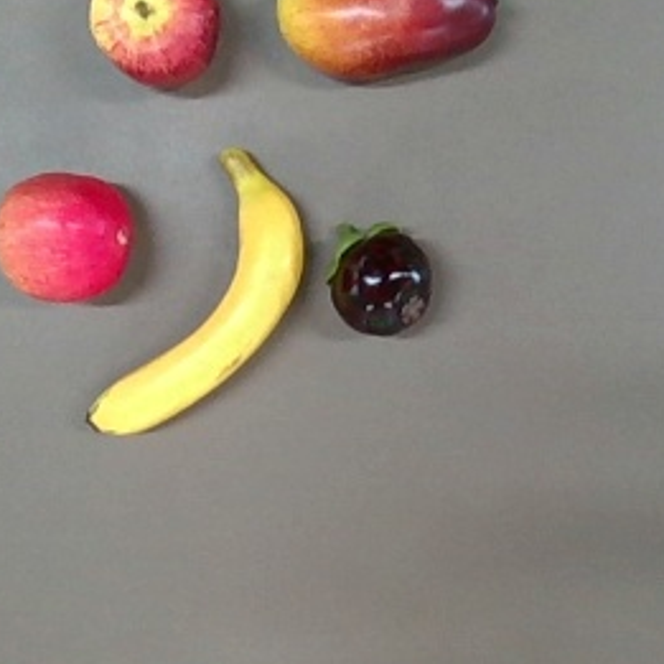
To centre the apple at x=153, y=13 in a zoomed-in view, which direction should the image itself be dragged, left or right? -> right
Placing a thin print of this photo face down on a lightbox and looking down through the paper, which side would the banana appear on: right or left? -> right
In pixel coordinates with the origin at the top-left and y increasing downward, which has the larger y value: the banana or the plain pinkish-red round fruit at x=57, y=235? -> the banana
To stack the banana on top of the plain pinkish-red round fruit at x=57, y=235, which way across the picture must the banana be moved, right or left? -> left
